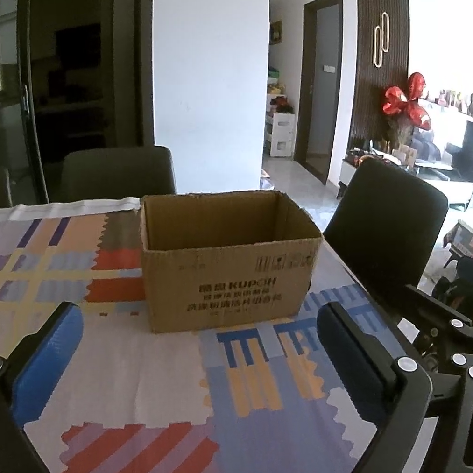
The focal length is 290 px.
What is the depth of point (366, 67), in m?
1.93
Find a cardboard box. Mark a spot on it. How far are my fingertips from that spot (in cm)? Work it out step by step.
Where the fingertips would meet: at (198, 297), depth ≈ 13.1 cm
Cardboard box: at (229, 260), depth ≈ 33.1 cm
Forward = object depth - fingertip depth = 33.1 - 13.1 = 20.0 cm
Right of the fingertips ≈ 3.5 cm
Down from the fingertips ≈ 0.9 cm
Distance = √(forward² + right² + down²) = √(20.0² + 3.5² + 0.9²) = 20.3 cm
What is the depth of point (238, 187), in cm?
163.4
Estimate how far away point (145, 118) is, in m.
1.38
